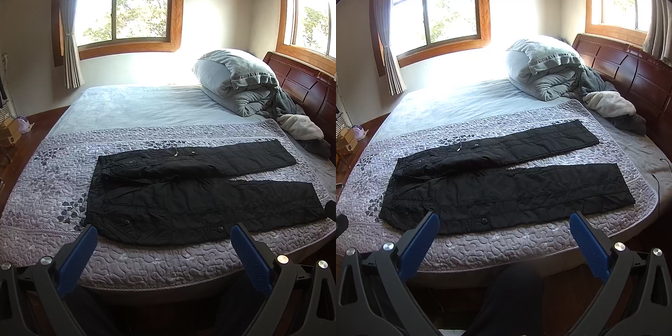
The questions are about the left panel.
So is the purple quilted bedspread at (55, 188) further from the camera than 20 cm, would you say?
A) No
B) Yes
B) Yes
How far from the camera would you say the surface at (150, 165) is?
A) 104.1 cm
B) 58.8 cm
B) 58.8 cm
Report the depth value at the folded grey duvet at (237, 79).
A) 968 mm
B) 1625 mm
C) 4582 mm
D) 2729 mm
A) 968 mm
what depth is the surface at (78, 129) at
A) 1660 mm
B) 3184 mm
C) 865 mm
C) 865 mm
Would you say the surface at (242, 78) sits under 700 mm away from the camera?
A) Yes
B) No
B) No
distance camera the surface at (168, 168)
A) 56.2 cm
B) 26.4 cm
A) 56.2 cm
